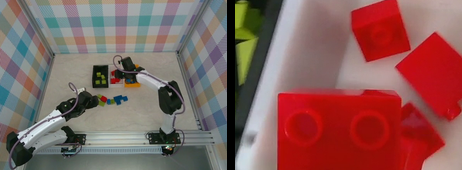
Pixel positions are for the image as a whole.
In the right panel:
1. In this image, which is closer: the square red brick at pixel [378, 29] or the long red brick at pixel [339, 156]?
The long red brick
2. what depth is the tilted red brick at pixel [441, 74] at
About 170 mm
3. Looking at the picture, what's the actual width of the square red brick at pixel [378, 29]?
About 31 mm
